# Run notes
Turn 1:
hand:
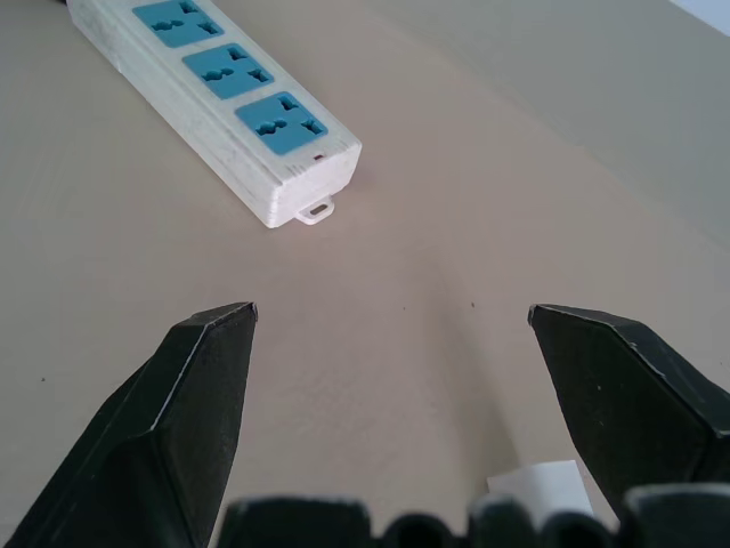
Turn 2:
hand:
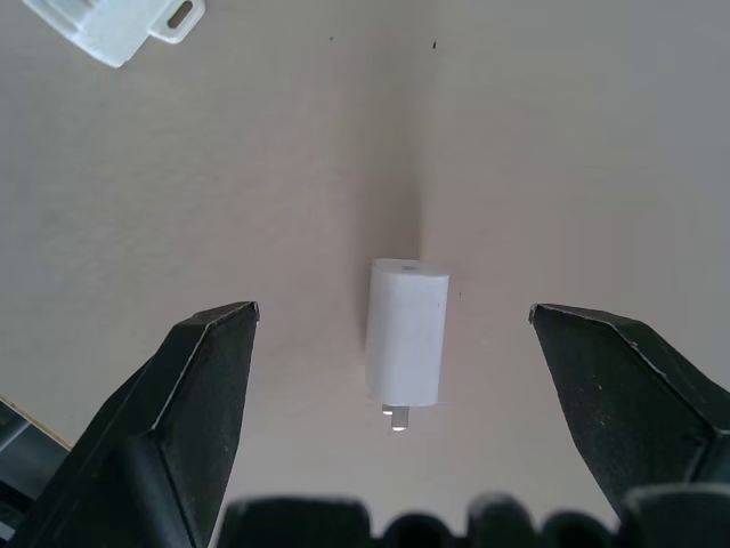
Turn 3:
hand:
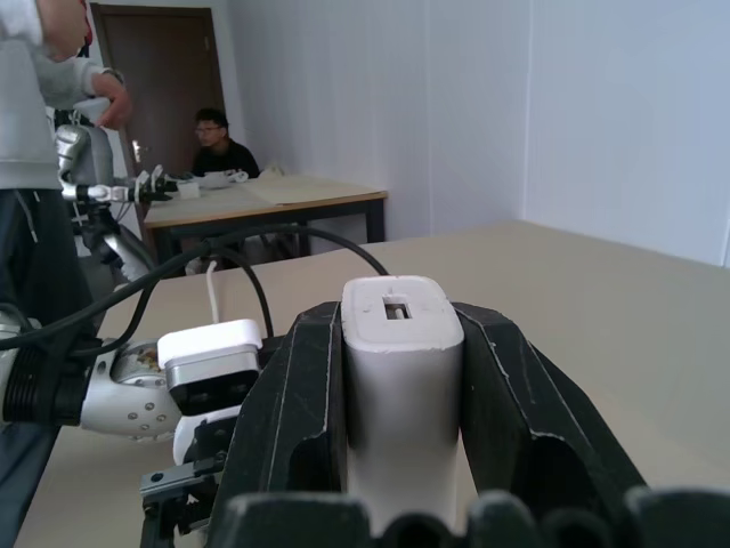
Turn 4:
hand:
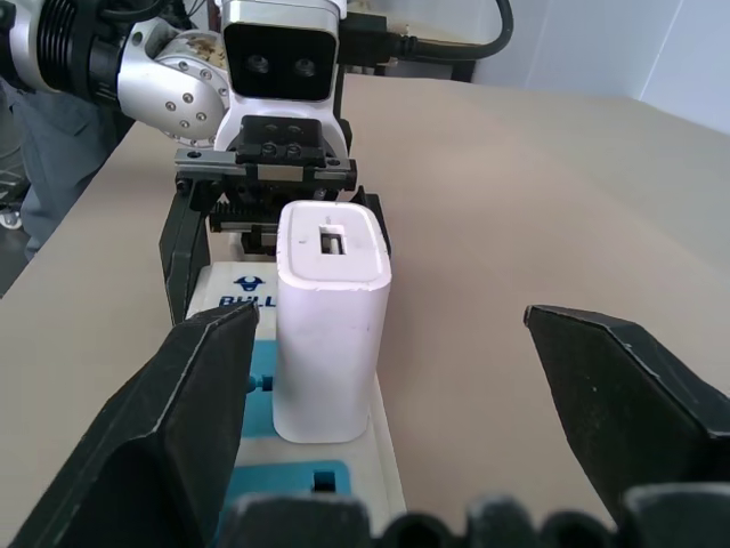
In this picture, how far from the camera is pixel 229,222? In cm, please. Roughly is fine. About 19cm
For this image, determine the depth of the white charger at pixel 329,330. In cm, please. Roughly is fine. About 9cm
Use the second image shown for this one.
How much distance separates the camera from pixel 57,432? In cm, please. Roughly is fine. About 17cm
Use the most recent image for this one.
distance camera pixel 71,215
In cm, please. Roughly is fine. About 25cm
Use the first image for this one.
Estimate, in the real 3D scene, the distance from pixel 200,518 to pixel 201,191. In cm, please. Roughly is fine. About 19cm
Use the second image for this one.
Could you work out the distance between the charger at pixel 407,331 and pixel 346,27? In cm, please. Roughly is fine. About 11cm
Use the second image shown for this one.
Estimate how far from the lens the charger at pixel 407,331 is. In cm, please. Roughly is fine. About 15cm
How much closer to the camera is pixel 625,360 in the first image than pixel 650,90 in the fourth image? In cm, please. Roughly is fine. 70cm
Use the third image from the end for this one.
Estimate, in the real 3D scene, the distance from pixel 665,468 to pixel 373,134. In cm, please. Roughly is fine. About 14cm
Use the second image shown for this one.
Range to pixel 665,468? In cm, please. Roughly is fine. About 6cm
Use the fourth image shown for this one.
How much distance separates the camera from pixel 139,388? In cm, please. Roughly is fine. About 6cm
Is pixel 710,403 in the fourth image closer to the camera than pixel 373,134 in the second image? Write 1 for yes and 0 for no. 1
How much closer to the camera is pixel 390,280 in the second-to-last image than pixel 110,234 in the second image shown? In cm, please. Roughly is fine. 6cm
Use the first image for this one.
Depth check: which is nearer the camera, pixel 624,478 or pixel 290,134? Pixel 624,478
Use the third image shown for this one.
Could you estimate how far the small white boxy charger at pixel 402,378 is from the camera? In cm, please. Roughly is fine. About 8cm
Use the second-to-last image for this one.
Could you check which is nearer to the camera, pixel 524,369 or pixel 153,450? Pixel 524,369
